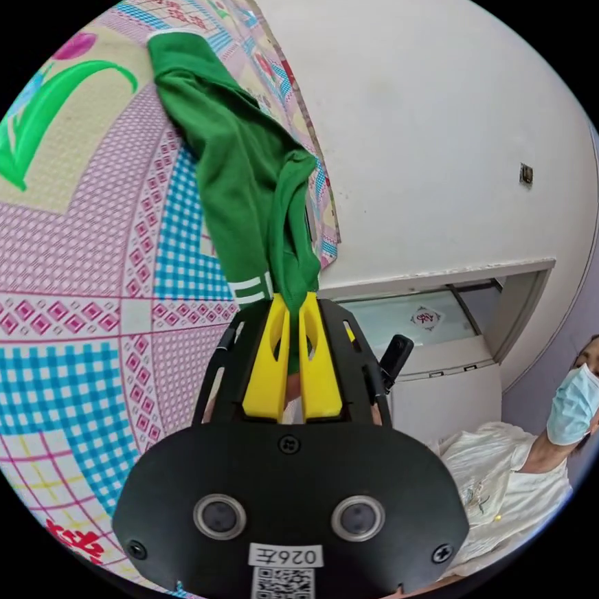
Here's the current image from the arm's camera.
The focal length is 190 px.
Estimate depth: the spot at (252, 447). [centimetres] 4.5cm
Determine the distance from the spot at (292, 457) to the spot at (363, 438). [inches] 0.9in
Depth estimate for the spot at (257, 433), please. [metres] 0.049m
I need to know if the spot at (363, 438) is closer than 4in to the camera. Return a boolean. true
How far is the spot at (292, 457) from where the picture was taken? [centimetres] 4.3cm
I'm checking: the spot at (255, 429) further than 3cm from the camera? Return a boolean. true
